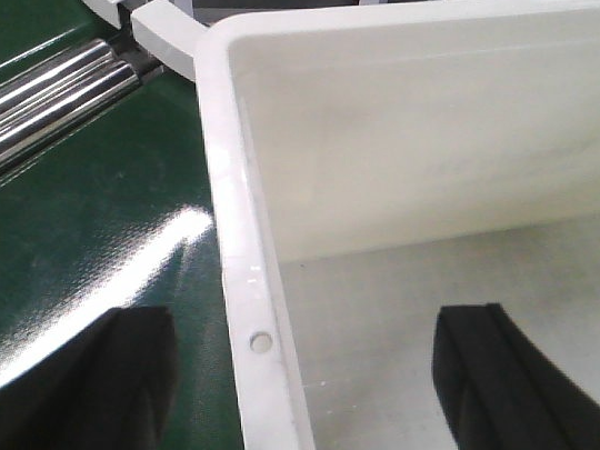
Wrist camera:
> What is the depth value of pixel column 116, row 381? Give it in cm. Format: JSON
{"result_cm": 9}
> Identify the one closer to the camera: pixel column 36, row 338 or pixel column 596, row 107. Format: JSON
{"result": "pixel column 596, row 107"}
> Can you tell how far pixel column 491, row 245 is from the camera? Give it in cm. Format: JSON
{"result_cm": 44}
